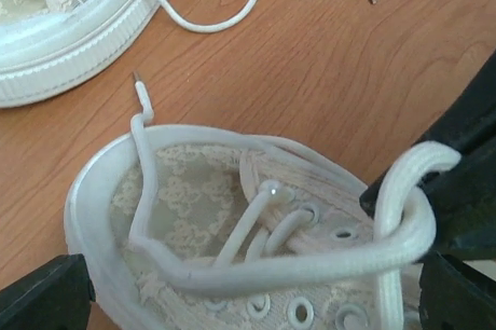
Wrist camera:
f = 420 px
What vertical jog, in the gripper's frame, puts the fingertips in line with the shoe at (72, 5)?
3.2 cm up
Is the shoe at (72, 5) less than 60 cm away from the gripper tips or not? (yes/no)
Yes
